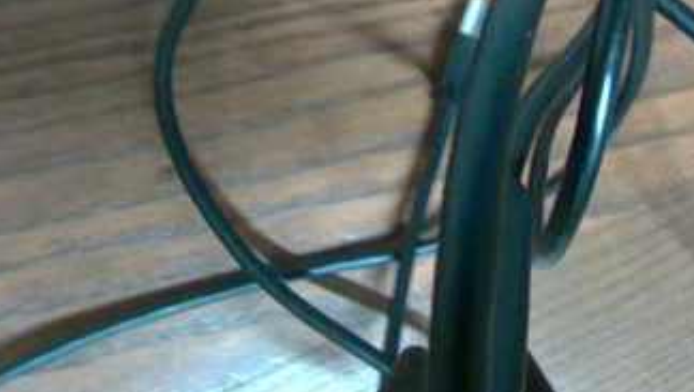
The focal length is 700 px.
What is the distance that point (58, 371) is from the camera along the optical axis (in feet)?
0.619

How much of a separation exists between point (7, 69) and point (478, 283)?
0.159 m

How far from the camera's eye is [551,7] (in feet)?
0.707

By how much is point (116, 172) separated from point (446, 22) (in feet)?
0.332

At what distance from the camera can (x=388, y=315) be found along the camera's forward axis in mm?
203

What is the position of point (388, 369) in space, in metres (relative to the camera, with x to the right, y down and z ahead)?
(0.013, 0.049, 0.201)

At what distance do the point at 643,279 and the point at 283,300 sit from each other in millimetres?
117

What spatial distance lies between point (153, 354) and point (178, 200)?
4.0 centimetres

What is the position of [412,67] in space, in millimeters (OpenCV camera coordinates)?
(20, -38, 206)

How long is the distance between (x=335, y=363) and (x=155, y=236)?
0.195 feet

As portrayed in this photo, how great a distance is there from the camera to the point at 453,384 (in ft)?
0.215

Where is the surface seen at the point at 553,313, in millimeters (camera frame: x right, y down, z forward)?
(65, 37, 214)

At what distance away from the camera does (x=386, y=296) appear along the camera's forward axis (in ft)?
0.670

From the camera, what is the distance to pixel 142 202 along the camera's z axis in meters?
0.192

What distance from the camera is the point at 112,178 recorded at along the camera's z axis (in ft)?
0.627

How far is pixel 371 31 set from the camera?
204mm

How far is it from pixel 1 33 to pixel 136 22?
0.031 m

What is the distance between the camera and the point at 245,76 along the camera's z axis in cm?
19.7
